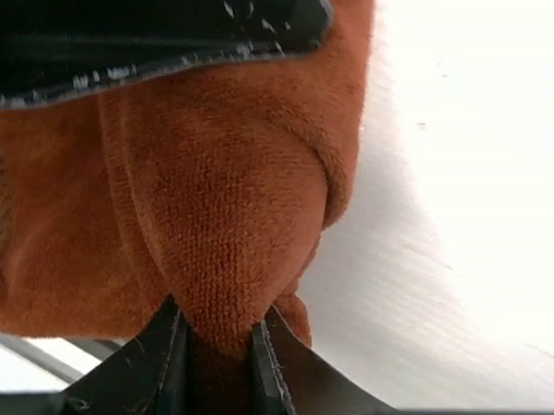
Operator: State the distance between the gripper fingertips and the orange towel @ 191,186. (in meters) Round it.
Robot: 0.04 meters
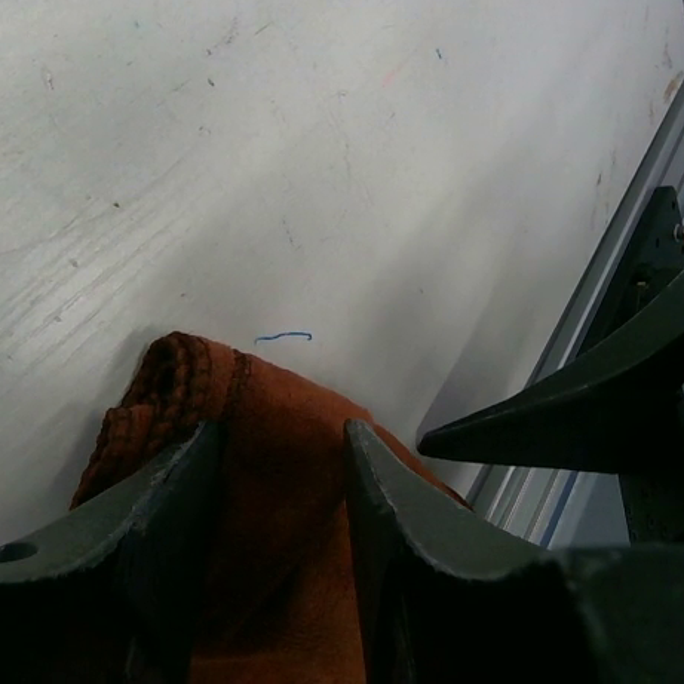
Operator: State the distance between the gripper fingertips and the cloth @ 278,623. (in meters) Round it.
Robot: 0.05 meters
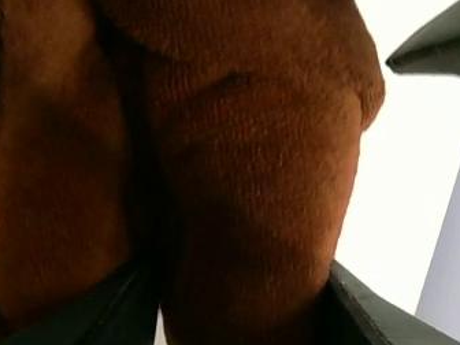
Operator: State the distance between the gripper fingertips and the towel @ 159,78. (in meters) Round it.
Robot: 0.06 meters
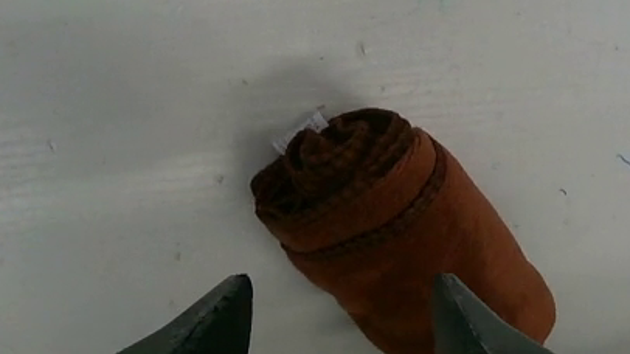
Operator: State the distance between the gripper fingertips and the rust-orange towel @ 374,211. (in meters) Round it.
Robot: 0.06 meters
